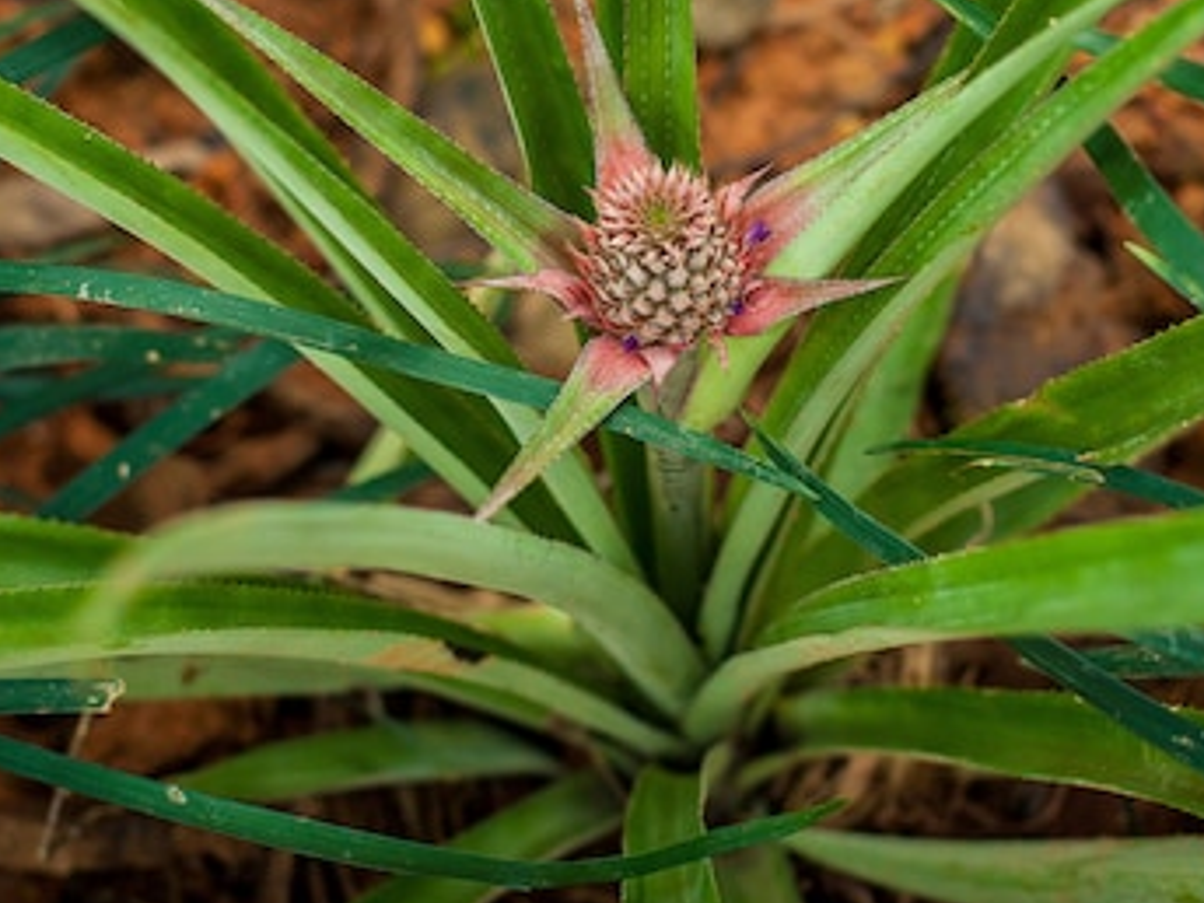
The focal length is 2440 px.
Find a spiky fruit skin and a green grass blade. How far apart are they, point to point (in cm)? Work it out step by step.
Spiky fruit skin: pixel (666, 257), depth ≈ 71.7 cm
Green grass blade: pixel (341, 834), depth ≈ 76.1 cm
Difference across the image ≈ 20.7 cm
Depth difference = 76.1 − 71.7 = 4.4 cm
Total distance = √(difference across the image² + depth difference²) = √(20.7² + 4.4²) = 21.2 cm
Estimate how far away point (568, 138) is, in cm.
81.1
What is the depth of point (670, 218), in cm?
71.8
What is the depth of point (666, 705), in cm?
88.9
